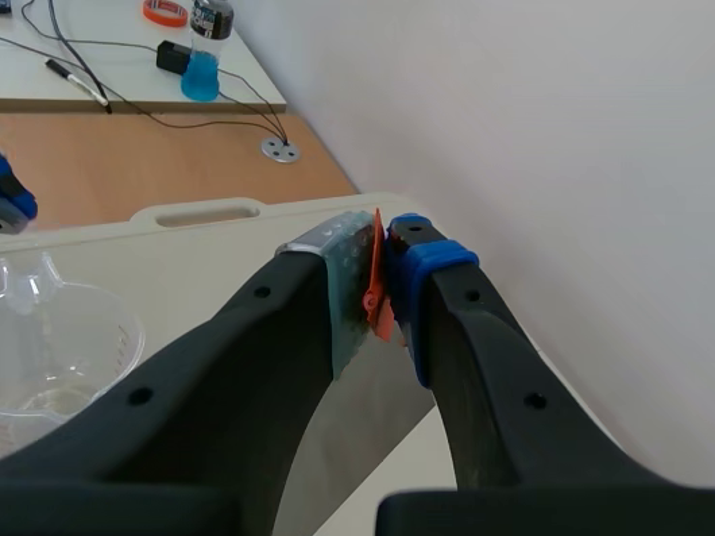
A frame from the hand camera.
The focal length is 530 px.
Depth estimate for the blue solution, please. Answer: Approximately 997 mm
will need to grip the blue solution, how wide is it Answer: Approximately 64 mm
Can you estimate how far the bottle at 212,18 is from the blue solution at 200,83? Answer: Approximately 139 mm
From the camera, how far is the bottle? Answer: Approximately 909 mm
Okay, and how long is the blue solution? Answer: Approximately 90 mm
